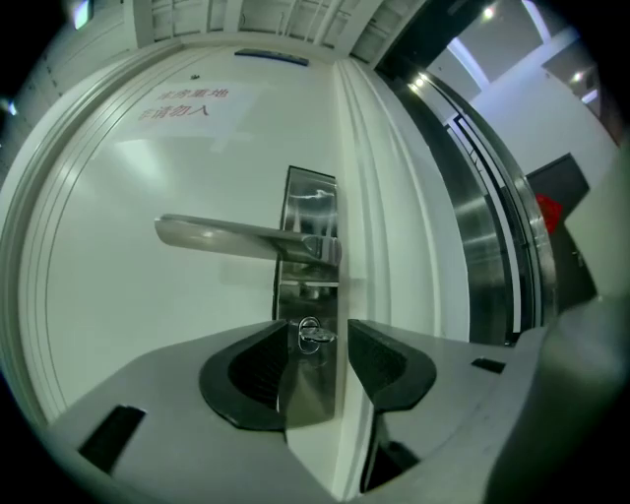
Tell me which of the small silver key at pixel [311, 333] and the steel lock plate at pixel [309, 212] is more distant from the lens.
the steel lock plate
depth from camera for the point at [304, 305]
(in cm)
around 14.4 cm
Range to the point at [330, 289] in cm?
around 15.6 cm
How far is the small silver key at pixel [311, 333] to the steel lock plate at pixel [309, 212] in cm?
around 13.4 cm
